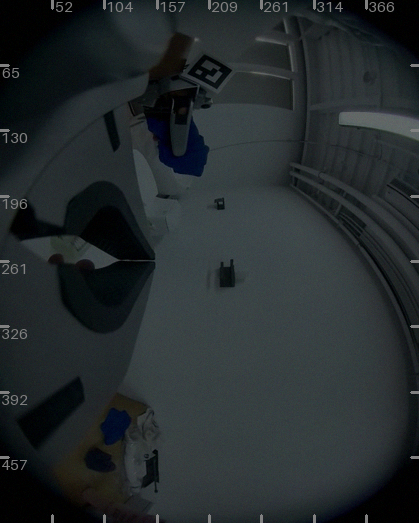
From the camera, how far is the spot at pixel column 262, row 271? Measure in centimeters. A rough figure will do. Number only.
80

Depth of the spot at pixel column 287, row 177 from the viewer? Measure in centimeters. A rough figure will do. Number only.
188

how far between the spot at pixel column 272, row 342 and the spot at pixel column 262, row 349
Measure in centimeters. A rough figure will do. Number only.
7

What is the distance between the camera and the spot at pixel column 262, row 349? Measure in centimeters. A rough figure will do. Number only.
50

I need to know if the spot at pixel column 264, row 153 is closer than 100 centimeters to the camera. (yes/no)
no

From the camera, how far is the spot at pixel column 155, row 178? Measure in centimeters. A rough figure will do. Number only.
143

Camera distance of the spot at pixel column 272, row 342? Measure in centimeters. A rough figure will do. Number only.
52

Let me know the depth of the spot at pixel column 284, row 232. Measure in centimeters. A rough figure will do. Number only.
104

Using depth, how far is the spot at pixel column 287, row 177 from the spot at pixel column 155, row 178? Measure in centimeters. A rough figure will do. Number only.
234

